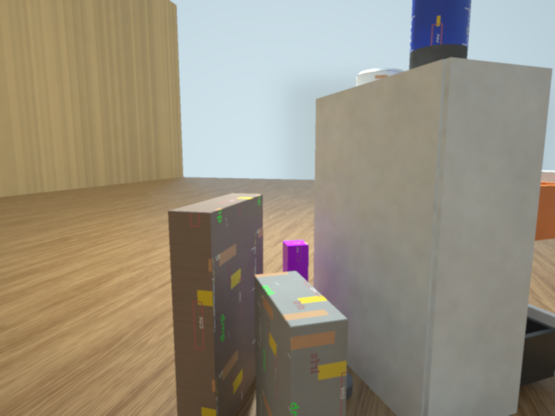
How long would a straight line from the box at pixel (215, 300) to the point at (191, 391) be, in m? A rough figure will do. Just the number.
0.13

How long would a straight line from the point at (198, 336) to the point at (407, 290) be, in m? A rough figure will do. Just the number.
0.27

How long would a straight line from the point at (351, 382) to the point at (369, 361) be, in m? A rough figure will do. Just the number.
0.04

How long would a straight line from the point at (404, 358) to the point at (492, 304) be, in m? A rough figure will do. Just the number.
0.13

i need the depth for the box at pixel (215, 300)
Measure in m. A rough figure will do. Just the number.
0.44

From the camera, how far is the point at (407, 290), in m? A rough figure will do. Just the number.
0.48

